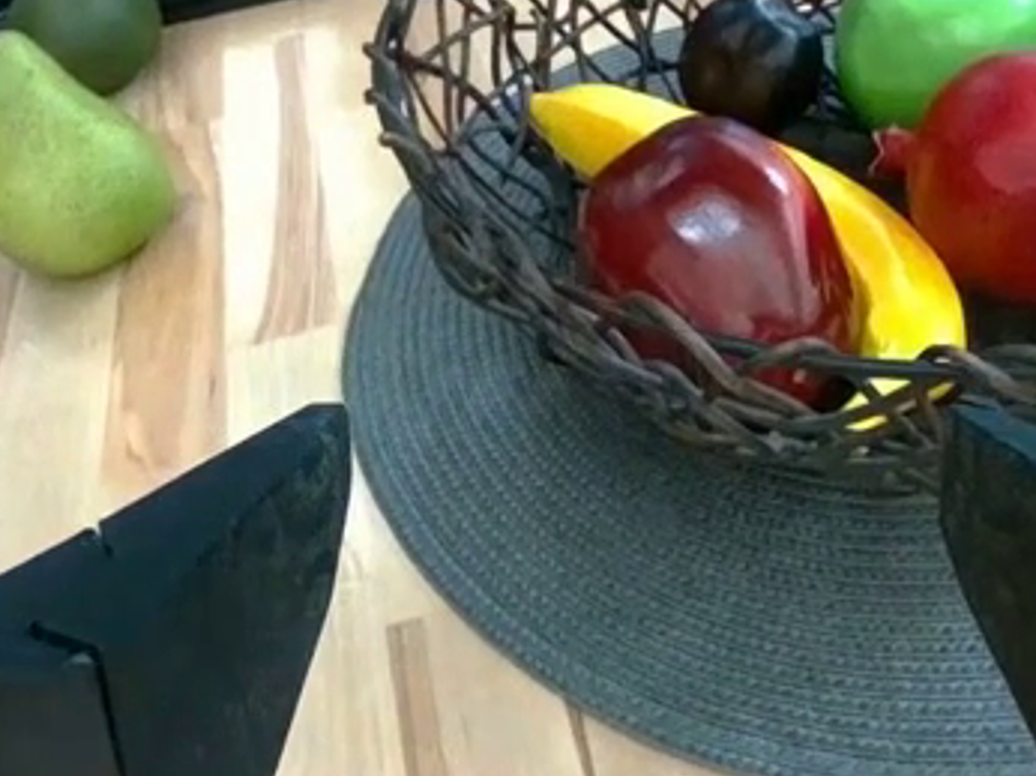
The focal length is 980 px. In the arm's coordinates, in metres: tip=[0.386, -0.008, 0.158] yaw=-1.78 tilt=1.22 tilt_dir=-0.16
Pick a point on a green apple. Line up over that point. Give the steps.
Green apple: at (926, 22)
Going straight down, the gripper lands: below the picture
Error right in the picture ≈ 0.101 m
Error up in the picture ≈ 0.243 m
Picture right, in the arm's axes = (cos(yaw), sin(yaw)) = (cos(-1.78), sin(-1.78)) = (-0.208, -0.978)
Picture up, in the arm's axes = (-sin(yaw), cos(yaw)) = (0.978, -0.208)
Move = error right · picture right + error up · picture up = 0.101 · (-0.208, -0.978) + 0.243 · (0.978, -0.208) = (0.217, -0.149) m
Target = tip + move = (0.386, -0.008) + (0.217, -0.149) = (0.603, -0.157) m
Length of the move = √(0.217² + (-0.149)²) = 0.263 m
Lined up before the move (within 0.02 m)? 0.263 ≥ 0.02, so no
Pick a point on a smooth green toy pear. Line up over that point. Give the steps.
Smooth green toy pear: at (76, 196)
Going straight down, the gripper lands: below the picture
Error right in the picture ≈ -0.216 m
Error up in the picture ≈ 0.234 m
Picture right, in the arm's axes = (cos(yaw), sin(yaw)) = (cos(-1.78), sin(-1.78)) = (-0.208, -0.978)
Picture up, in the arm's axes = (-sin(yaw), cos(yaw)) = (0.978, -0.208)
Move = error right · picture right + error up · picture up = -0.216 · (-0.208, -0.978) + 0.234 · (0.978, -0.208) = (0.274, 0.163) m
Target = tip + move = (0.386, -0.008) + (0.274, 0.163) = (0.660, 0.155) m
Length of the move = √(0.274² + 0.163²) = 0.319 m
Lined up before the move (within 0.02 m)? 0.319 ≥ 0.02, so no
